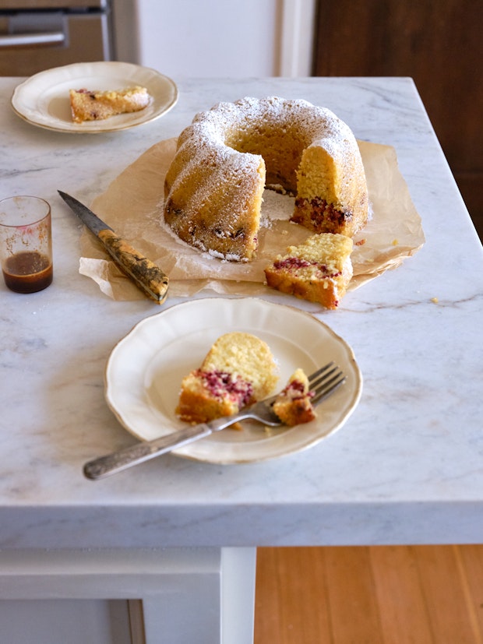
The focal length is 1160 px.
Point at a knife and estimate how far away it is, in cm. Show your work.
Position in the image: (123, 253)
Edges: (60, 190), (166, 296)
Size in pixels = √((166 − 60)² + (296 − 190)²) = 150 px
Physical size ≈ 14.9 cm
Depth = focal length × physical size / size in pixels = 1160 × 14.9 / 150 = 115.2 cm
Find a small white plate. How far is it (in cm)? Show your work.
Position in the image: (185, 352)
Edges: (105, 373), (360, 375)
Size in pixels = √((360 − 105)² + (375 − 373)²) = 255 px
Physical size ≈ 22.3 cm
Depth = focal length × physical size / size in pixels = 1160 × 22.3 / 255 = 101.4 cm
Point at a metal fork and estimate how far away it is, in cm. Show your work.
Position in the image: (202, 430)
Edges: (86, 474), (345, 376)
Size in pixels = √((345 − 86)² + (474 − 376)²) = 277 px
Physical size ≈ 22.0 cm
Depth = focal length × physical size / size in pixels = 1160 × 22.0 / 277 = 92.1 cm
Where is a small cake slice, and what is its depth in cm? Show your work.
Position in the image: (227, 378)
Edges: (179, 416), (268, 347)
Size in pixels = √((268 − 179)² + (416 − 347)²) = 113 px
Physical size ≈ 9.5 cm
Depth = focal length × physical size / size in pixels = 1160 × 9.5 / 113 = 97.5 cm
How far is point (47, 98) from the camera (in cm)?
148.2
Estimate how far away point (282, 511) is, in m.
0.922
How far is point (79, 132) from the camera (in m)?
1.394
